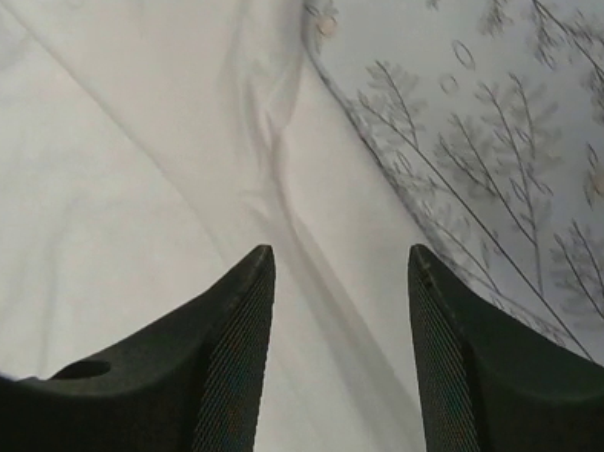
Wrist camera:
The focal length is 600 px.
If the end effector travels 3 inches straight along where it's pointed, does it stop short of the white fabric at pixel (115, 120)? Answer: yes
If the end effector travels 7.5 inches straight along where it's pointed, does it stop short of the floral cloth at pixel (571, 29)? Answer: no
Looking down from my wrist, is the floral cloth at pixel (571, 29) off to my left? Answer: no
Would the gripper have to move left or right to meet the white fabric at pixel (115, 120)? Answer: Left.
